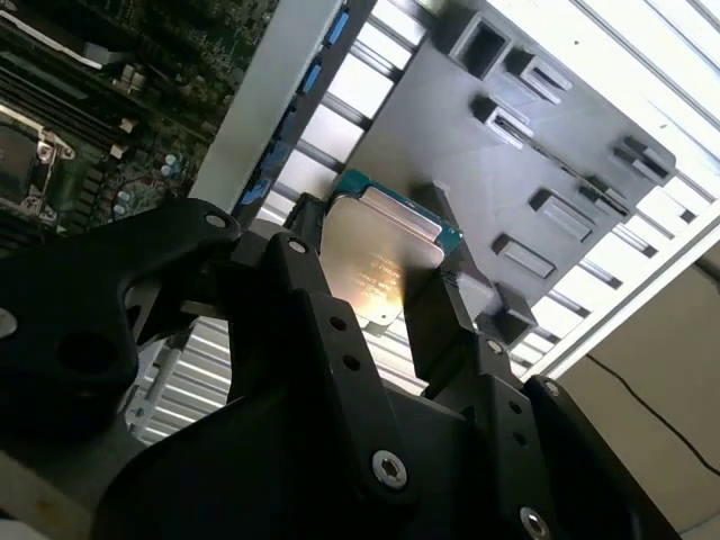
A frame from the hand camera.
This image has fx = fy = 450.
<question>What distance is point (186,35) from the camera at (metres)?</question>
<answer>Point (186,35) sits about 0.276 metres away.</answer>
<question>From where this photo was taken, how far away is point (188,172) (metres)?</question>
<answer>Roughly 0.322 metres.</answer>
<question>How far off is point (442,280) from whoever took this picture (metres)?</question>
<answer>Looks like 0.145 metres.</answer>
